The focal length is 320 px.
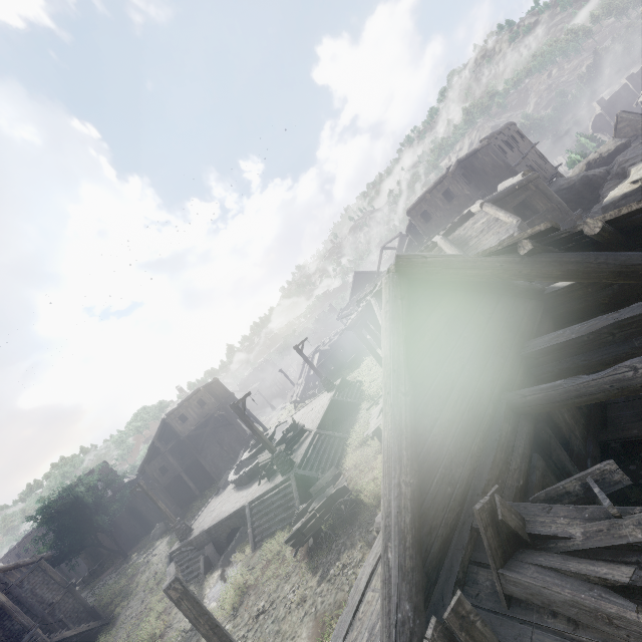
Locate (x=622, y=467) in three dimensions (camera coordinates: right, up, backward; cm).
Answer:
(656, -320, -698)

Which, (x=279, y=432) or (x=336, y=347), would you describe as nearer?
(x=279, y=432)

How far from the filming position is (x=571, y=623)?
2846 millimetres

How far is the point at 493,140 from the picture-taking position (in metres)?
23.8

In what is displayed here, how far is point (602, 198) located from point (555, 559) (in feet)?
77.8

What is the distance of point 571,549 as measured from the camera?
10.5 ft

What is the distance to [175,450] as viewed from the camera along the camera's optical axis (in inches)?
1476

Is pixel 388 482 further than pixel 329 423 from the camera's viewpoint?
No

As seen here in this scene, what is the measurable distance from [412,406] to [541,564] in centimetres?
197

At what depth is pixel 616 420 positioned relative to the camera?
7641 millimetres

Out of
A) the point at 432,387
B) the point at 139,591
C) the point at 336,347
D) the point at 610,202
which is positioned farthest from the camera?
the point at 336,347

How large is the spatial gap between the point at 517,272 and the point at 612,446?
5459 millimetres

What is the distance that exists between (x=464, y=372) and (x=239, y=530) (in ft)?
66.5

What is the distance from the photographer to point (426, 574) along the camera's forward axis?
379cm

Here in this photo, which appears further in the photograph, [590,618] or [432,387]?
[432,387]

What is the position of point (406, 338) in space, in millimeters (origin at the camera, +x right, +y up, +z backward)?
(1323, -271, -4953)

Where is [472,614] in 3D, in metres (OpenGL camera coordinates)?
(1.31, -2.53, -2.76)

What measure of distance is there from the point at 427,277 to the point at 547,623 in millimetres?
4342

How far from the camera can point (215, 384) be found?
39.2m

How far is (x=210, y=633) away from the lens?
606cm

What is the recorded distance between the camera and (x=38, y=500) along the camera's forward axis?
3306cm

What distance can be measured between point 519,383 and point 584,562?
3.82 meters

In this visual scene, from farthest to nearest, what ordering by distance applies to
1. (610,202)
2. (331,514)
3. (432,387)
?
(610,202)
(331,514)
(432,387)
